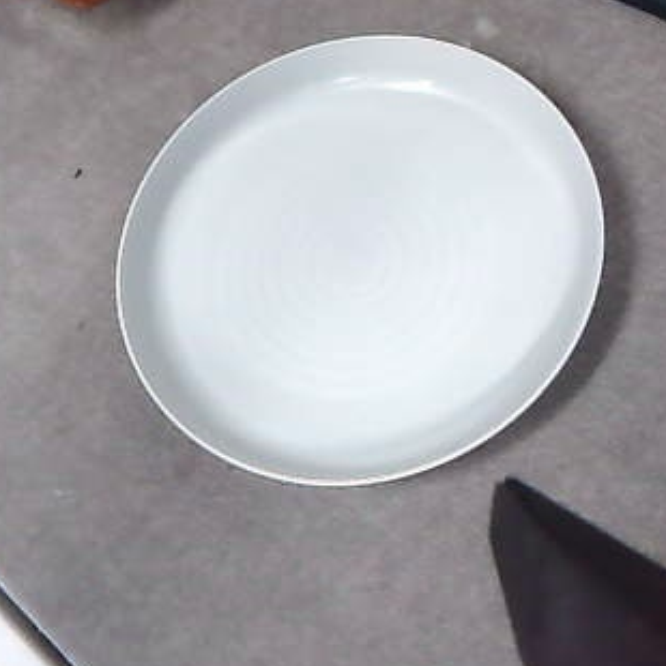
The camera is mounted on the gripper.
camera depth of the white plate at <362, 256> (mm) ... 379
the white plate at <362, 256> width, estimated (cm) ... 18.6
